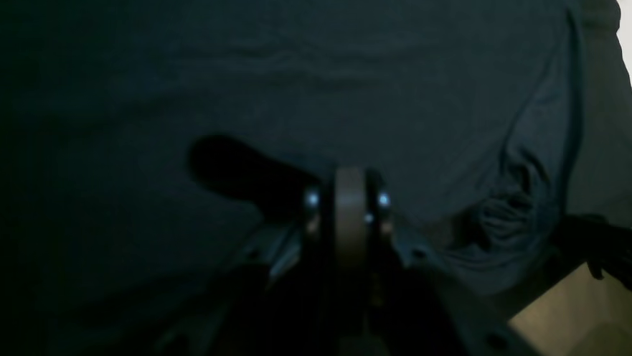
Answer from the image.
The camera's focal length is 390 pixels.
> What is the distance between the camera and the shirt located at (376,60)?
31.6 cm
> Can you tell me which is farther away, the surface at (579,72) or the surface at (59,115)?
The surface at (579,72)
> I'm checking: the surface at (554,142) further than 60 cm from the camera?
No
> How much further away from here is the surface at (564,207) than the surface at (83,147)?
20.4 cm
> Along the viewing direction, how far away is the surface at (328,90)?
28.7 cm
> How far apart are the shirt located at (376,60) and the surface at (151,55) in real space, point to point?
16.6 cm
